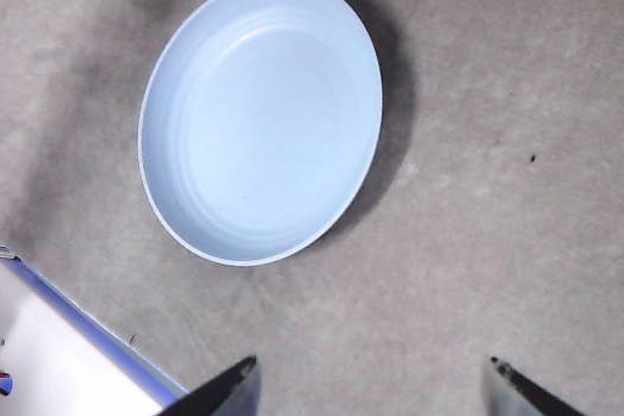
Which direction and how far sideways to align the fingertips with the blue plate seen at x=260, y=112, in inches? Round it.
3 inches to the left.

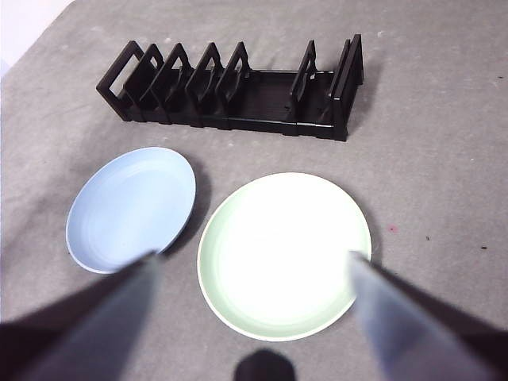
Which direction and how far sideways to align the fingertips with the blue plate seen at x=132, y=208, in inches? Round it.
7 inches to the left.

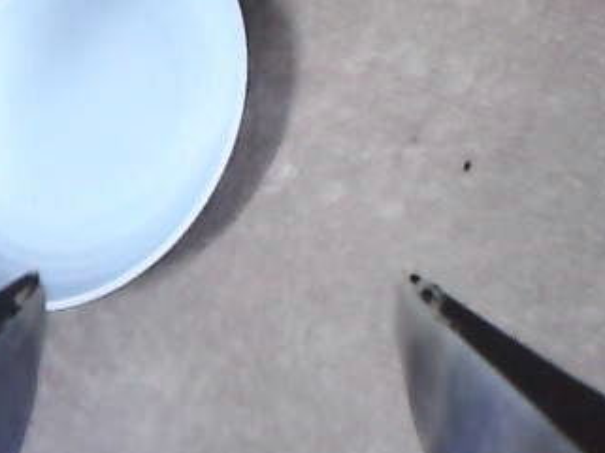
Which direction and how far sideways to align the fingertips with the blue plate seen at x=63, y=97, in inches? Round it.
3 inches to the left.

